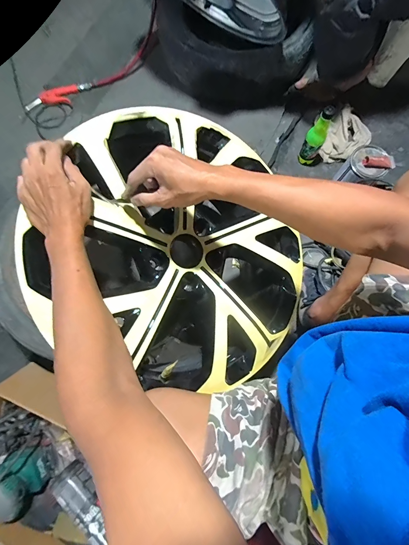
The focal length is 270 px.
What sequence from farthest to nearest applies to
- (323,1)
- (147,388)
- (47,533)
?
(47,533) → (323,1) → (147,388)

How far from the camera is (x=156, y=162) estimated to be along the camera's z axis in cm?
36.8

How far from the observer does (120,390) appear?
0.840ft

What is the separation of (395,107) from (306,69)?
1.222 feet

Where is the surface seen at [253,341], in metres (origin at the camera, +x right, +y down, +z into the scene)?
(0.098, 0.136, 0.537)

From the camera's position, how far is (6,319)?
654 millimetres

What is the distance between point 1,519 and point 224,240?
0.782 metres

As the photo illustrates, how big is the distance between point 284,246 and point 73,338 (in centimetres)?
49.3

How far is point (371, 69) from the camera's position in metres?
0.915

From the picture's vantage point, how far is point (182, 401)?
1.419ft

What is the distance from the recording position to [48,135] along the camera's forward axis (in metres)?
0.984

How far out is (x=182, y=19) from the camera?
0.866 meters

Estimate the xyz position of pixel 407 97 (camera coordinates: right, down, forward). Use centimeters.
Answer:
(71.2, -61.4, 95.2)

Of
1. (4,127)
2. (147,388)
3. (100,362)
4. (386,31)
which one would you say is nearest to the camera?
(100,362)

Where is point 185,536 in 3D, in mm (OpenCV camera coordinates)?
(-11, 157, 161)

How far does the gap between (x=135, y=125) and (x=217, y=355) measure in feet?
1.491

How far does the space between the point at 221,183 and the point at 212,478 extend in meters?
0.395

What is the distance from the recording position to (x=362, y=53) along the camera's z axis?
2.352 feet

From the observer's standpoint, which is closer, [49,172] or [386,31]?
[49,172]

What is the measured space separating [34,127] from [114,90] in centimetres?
31.5

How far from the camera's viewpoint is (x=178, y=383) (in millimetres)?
505

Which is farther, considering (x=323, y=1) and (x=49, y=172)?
(x=323, y=1)

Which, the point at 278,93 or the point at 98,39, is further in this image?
the point at 98,39
